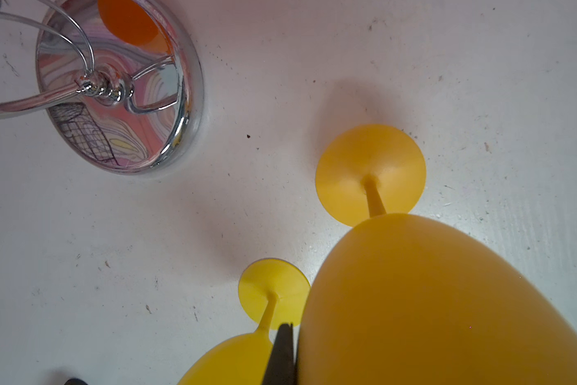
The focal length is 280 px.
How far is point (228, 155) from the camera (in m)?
0.25
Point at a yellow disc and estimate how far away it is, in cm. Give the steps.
Location: (374, 150)
Edges: (315, 186), (423, 159)
Apparent size = √((423 − 315)² + (186 − 159)²) = 111 px
Real size ≈ 7.3 cm
Distance from the camera = focal length × real size ÷ apparent size = 280 × 7.3 ÷ 111 = 18.4 cm
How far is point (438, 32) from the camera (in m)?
0.20
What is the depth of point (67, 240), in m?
0.30
